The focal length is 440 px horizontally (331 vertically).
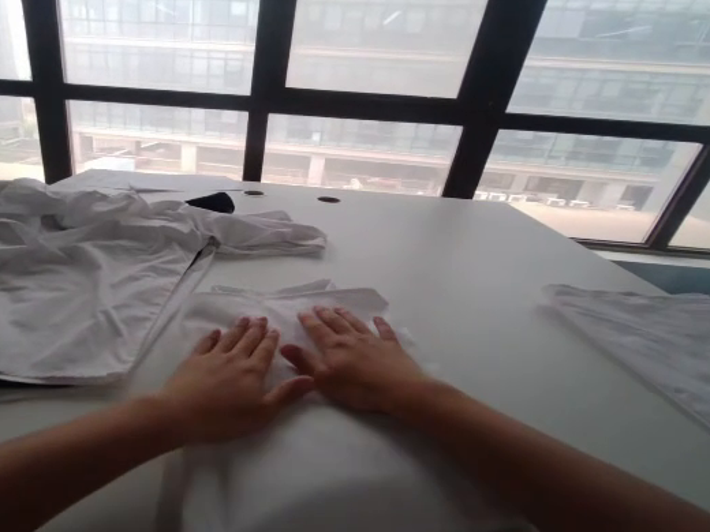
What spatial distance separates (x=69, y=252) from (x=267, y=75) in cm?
120.9

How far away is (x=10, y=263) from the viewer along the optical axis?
530 mm

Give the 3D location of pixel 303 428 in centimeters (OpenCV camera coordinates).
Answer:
(-4.3, 16.1, 36.0)

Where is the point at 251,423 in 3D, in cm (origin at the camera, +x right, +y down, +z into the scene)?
(-8.0, 15.5, 34.6)

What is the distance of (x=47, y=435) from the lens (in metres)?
0.24

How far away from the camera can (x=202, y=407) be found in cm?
32.0

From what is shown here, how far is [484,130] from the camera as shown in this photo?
1697 millimetres

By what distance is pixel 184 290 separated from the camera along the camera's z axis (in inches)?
22.26

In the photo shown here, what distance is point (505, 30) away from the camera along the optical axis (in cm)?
147.3

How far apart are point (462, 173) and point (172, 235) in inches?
56.84

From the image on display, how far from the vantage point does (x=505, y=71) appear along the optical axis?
157.7 centimetres

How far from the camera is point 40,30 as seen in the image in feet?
3.83

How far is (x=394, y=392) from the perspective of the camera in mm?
366

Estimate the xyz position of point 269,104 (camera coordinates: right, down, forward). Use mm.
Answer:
(-302, -789, 1485)

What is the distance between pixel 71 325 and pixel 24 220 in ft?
1.13
